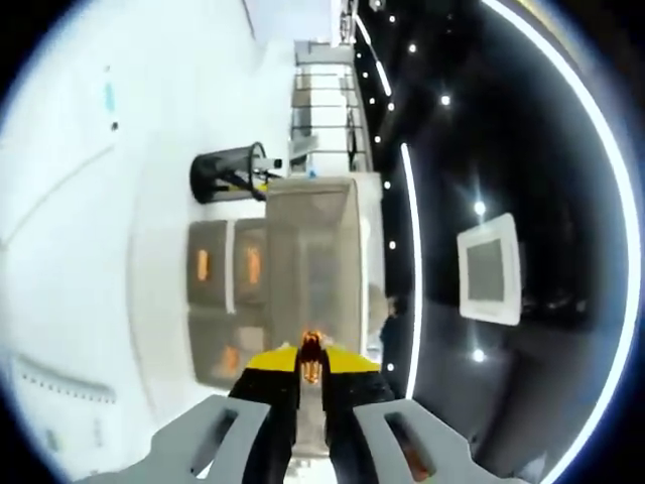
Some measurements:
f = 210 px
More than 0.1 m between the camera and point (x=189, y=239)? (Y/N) Y
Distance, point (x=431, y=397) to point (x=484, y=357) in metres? 1.64
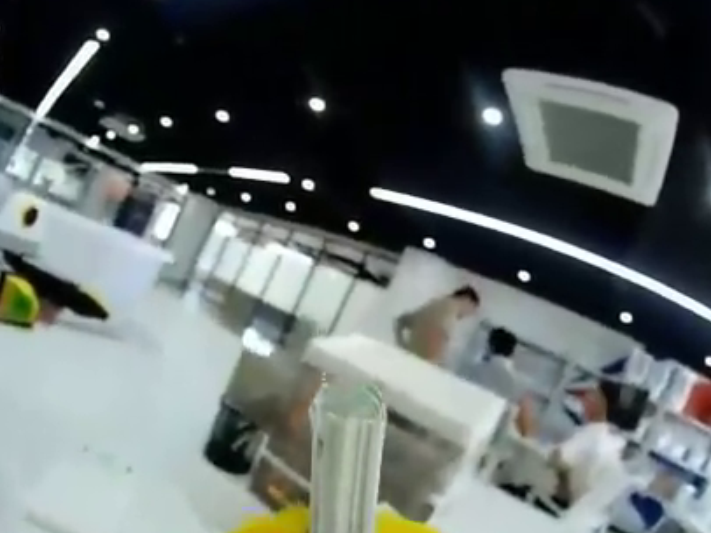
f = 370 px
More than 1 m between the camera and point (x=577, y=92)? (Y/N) Y
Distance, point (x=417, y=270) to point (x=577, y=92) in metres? 3.98
